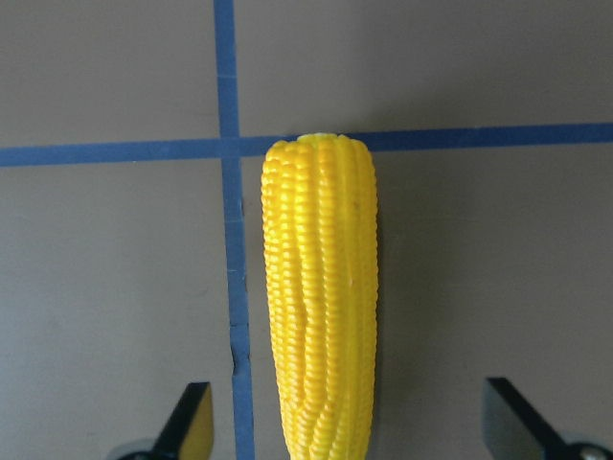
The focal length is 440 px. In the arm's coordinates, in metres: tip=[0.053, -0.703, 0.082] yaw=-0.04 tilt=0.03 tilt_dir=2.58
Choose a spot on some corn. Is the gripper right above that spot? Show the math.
Corn: at (318, 176)
Spot straight below the gripper: (339, 358)
Gap right in the picture: about -0.008 m
Gap up in the picture: about 0.079 m
Picture right, in the arm's axes = (cos(yaw), sin(yaw)) = (cos(-0.04), sin(-0.04)) = (0.999, -0.040)
Picture up, in the arm's axes = (-sin(yaw), cos(yaw)) = (0.040, 0.999)
Move = gap right * picture right + gap up * picture up = -0.008 * (0.999, -0.040) + 0.079 * (0.040, 0.999) = (-0.005, 0.079) m
Target = tip + move = (0.053, -0.703) + (-0.005, 0.079) = (0.048, -0.624) m
Length of the move = sqrt((-0.005)^2 + 0.079^2) = 0.079 m
Lined up (within 0.02 m)? 0.079 >= 0.02, so no
